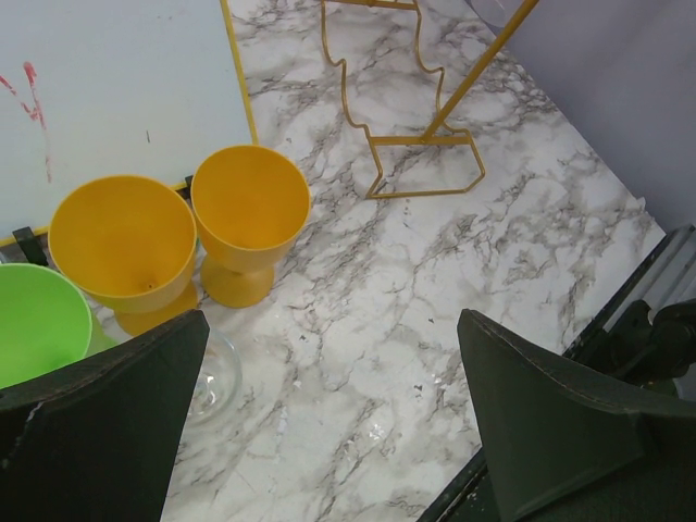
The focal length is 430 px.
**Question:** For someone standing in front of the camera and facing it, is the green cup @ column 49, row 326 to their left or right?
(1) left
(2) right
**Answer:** (2) right

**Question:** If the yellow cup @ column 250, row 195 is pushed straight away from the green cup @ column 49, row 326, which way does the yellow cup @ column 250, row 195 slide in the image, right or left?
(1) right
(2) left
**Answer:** (1) right

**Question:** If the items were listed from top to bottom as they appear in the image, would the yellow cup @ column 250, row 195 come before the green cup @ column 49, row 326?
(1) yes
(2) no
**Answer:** (1) yes

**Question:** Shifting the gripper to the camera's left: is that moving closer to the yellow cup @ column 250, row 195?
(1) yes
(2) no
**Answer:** (1) yes

